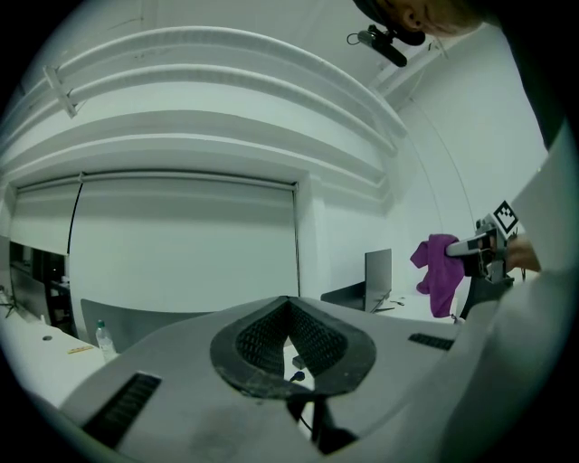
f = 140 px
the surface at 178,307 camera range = 595 millimetres
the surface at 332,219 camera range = 937 millimetres
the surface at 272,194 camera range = 990 millimetres
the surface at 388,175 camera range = 1290 millimetres
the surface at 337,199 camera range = 1006 millimetres
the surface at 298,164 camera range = 881 millimetres
